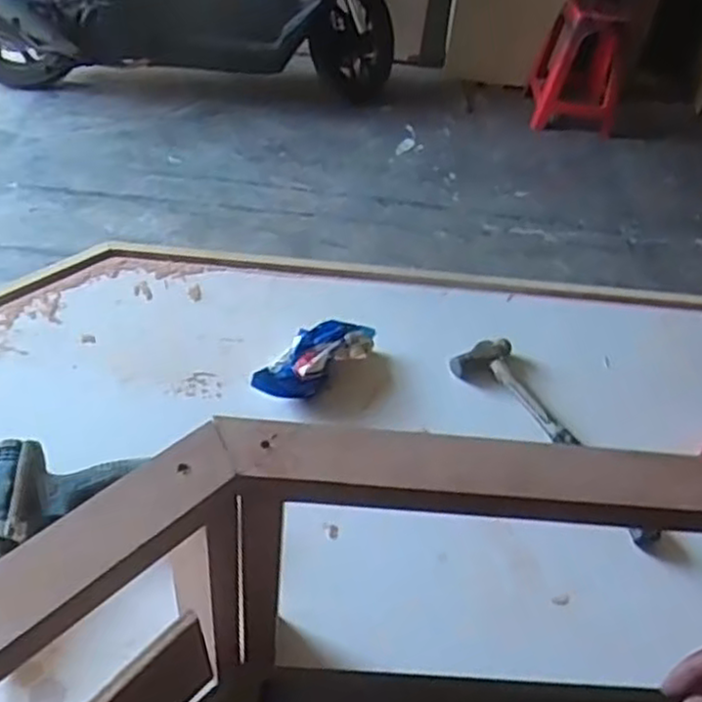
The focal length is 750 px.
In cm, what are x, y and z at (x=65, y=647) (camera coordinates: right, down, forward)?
(-25.1, 26.1, 65.5)

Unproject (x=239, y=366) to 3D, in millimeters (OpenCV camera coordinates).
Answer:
(-141, 19, 937)

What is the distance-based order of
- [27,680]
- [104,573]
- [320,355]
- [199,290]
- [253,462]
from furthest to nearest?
[199,290]
[320,355]
[27,680]
[253,462]
[104,573]

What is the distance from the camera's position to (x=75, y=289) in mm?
1009

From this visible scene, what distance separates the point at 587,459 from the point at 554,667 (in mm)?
327

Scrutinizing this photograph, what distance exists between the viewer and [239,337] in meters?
0.980

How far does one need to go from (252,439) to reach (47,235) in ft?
7.119

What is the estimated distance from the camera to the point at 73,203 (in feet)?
8.480

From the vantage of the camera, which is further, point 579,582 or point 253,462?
point 579,582

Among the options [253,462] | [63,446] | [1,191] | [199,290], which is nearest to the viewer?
[253,462]

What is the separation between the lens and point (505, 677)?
2.396ft

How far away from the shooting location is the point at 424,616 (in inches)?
29.53

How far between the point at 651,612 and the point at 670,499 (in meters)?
0.321

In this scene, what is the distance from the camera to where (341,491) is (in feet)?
1.613

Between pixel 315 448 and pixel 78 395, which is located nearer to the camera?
pixel 315 448

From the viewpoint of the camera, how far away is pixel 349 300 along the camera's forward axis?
1.040 metres

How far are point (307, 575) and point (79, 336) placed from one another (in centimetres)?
42.7

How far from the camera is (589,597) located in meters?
0.749

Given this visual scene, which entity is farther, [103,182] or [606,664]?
[103,182]

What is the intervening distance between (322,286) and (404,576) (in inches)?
17.55

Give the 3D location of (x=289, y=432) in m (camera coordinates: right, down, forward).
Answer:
(-0.040, 0.054, 0.493)

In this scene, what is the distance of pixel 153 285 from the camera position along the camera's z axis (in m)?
1.026

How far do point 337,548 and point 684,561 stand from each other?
38.1 centimetres
